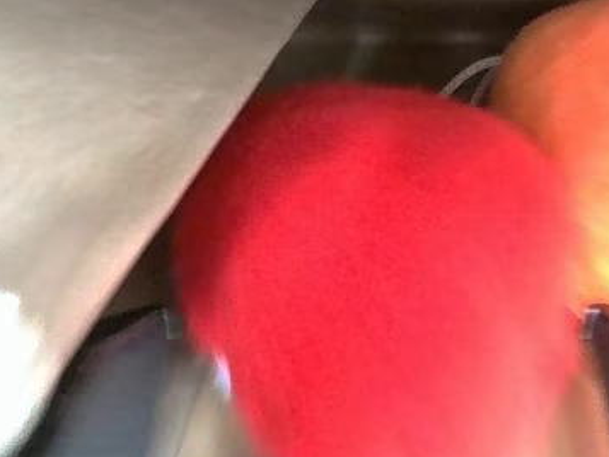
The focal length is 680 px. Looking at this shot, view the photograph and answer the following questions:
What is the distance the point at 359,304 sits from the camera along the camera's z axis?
9.3 cm

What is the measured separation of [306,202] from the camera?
3.84 inches

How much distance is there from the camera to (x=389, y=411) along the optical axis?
9.0cm

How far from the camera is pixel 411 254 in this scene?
0.309ft

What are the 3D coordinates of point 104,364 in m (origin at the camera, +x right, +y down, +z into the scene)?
(-0.020, 0.014, 0.069)

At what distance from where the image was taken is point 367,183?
98mm

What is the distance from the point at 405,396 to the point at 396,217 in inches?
0.99

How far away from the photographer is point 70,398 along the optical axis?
6.8 centimetres

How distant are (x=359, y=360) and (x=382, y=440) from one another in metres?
0.011

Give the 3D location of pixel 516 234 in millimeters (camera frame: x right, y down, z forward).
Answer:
(31, 1, 98)

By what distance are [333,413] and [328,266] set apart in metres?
0.020

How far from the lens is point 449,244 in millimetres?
95

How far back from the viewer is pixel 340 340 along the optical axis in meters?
0.093

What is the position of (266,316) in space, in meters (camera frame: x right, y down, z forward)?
(-0.005, 0.012, 0.095)

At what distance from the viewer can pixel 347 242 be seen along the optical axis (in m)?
0.095
